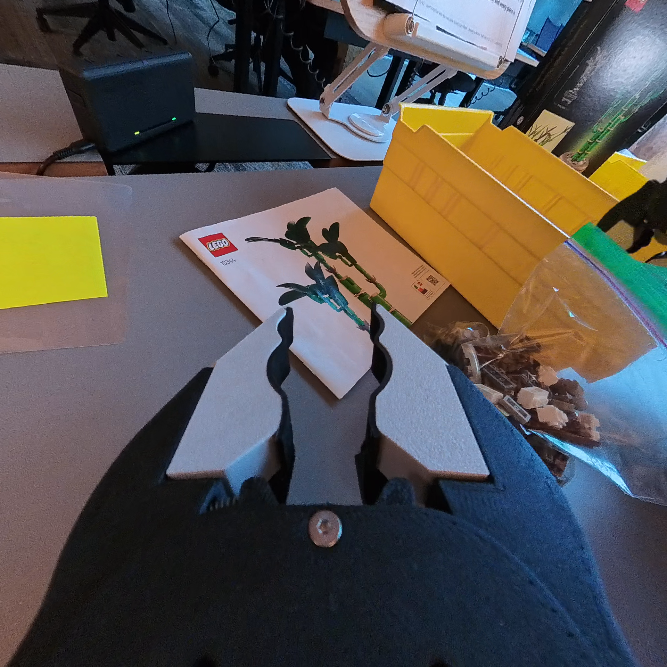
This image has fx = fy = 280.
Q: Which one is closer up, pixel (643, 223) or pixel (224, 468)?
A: Pixel (224, 468)
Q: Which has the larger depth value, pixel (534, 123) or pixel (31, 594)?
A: Pixel (534, 123)
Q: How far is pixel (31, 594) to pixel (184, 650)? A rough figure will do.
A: 13cm
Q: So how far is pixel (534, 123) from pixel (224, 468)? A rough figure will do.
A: 61cm
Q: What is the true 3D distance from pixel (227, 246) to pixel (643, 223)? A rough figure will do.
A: 37cm
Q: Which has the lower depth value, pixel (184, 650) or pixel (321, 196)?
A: Pixel (184, 650)
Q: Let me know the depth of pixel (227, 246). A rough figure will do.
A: 23cm
